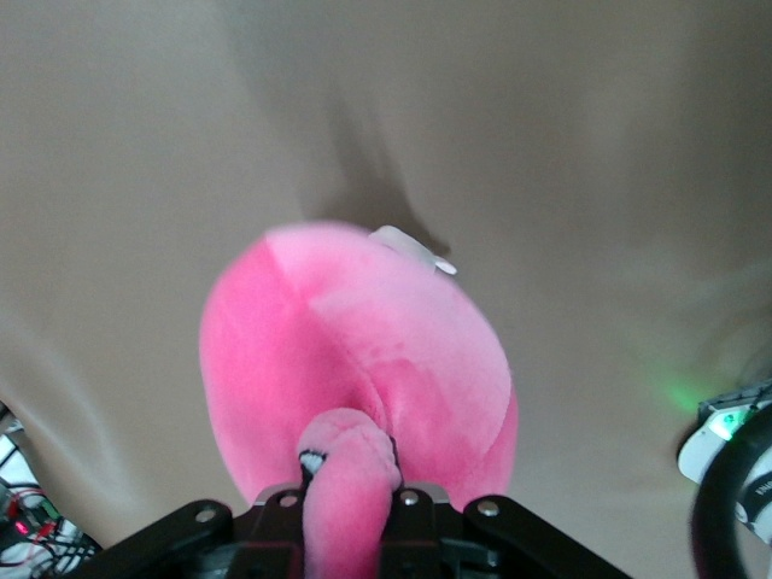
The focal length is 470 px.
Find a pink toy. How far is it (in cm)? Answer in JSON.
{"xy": [341, 346], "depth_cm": 15.7}
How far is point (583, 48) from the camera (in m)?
0.53
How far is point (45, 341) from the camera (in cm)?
54.8
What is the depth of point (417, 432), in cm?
15.1
